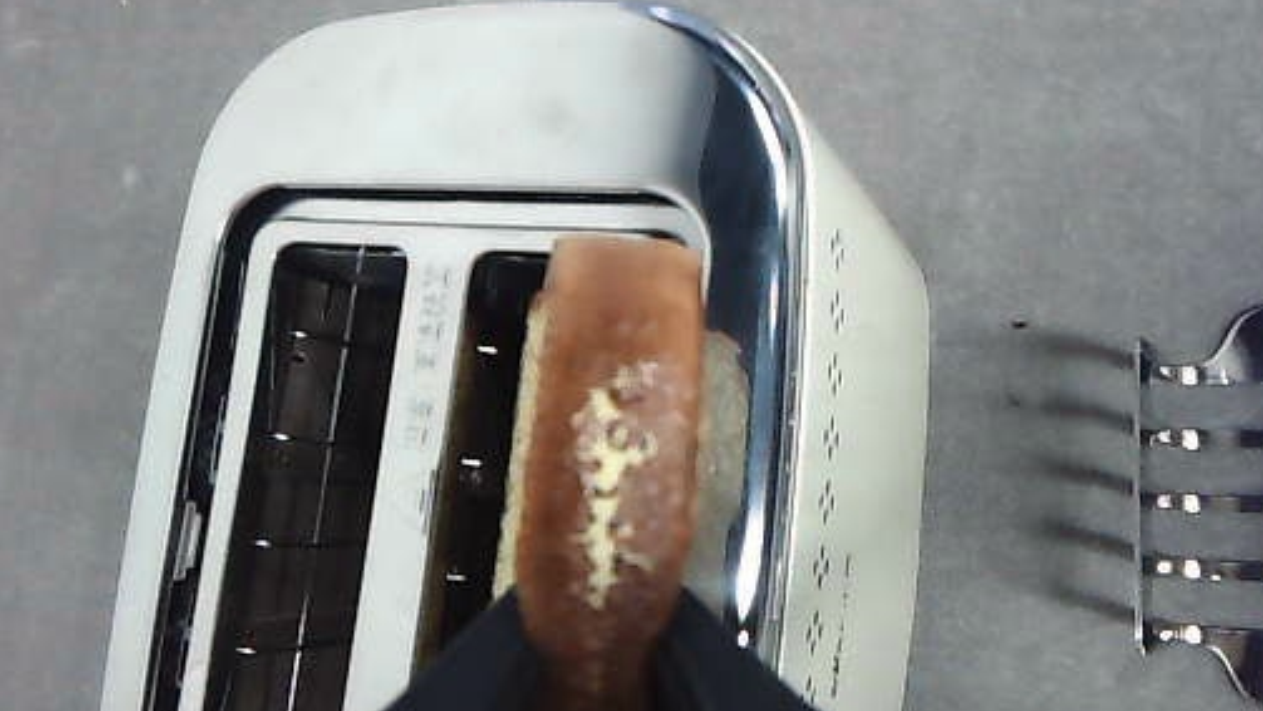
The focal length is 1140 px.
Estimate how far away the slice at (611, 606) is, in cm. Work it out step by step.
Real size: about 1.4 cm
Edge pixels: (519, 600), (672, 610)
Size in pixels = sqrt((672 - 519)^2 + (610 - 600)^2) = 153 px
Depth = focal length * real size / size in pixels = 1140 * 1.4 / 153 = 10.4 cm
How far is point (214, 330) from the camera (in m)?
0.271
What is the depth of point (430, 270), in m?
0.247
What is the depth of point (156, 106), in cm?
53.6
